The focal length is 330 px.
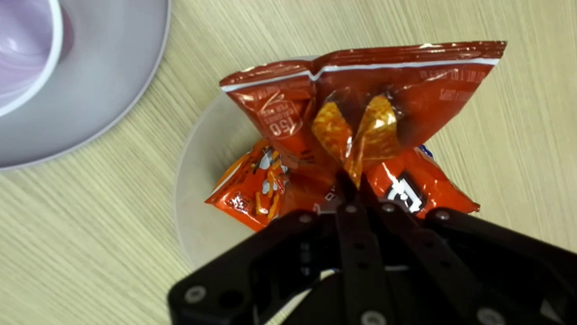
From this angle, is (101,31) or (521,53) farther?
(521,53)

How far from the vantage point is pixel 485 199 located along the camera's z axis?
45.1 cm

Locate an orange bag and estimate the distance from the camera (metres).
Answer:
[257, 194], 0.279 metres

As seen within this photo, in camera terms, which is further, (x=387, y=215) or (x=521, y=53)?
(x=521, y=53)

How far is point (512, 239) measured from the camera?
0.11m

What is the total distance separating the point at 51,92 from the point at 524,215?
596 millimetres

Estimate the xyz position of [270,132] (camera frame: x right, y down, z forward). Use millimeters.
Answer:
(-10, -12, 150)

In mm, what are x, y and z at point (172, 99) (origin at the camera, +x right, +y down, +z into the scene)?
(-100, -49, 277)

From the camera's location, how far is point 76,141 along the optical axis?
0.25 meters

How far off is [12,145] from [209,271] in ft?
0.77

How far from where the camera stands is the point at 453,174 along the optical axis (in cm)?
41.7

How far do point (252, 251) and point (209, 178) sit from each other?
0.21 m

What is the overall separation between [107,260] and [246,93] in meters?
0.24

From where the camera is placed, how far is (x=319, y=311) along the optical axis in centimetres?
8.0

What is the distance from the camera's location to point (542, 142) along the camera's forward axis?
0.46 meters

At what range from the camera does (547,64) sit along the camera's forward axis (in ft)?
1.40

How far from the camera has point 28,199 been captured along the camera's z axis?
10.18 inches
